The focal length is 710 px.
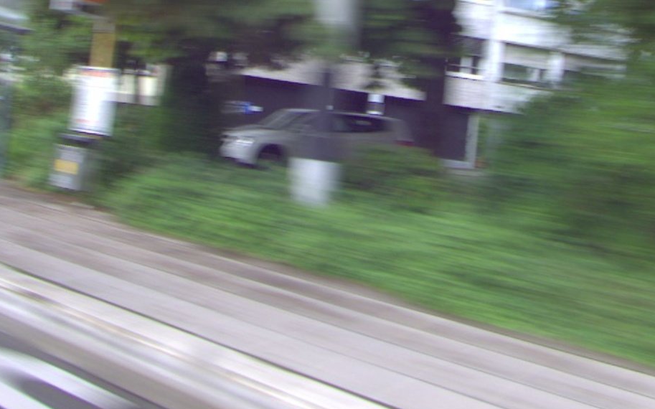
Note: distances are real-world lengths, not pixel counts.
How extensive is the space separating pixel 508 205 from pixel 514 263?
1.62m

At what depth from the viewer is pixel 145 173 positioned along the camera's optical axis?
10.4 m

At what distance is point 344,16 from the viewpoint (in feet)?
27.9

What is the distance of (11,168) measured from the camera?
11.6 m

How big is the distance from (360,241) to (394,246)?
364 millimetres

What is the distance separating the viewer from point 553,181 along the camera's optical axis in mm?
7342

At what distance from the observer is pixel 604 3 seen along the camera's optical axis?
23.7 feet

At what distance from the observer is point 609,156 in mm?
6396

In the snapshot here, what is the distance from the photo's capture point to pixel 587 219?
23.2 feet

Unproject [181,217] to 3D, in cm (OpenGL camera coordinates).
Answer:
(-175, -14, -857)

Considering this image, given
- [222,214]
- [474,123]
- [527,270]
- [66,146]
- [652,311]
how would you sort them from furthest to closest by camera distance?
[474,123] > [66,146] > [222,214] > [527,270] > [652,311]

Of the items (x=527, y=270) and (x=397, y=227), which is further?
(x=397, y=227)

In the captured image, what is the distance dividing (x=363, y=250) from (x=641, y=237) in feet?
8.66

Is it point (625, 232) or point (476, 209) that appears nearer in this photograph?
point (625, 232)

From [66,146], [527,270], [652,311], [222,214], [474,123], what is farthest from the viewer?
[474,123]

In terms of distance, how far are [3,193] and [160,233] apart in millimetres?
3003

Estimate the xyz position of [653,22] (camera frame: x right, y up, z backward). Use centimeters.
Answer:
(387, 207, -816)

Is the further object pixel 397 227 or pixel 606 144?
pixel 397 227

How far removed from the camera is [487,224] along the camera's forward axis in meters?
7.79

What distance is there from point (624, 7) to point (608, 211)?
6.59ft

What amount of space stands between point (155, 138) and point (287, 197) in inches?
173

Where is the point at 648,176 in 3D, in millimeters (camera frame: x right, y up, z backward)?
(2845, 236, -6216)

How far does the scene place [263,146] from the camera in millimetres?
15970
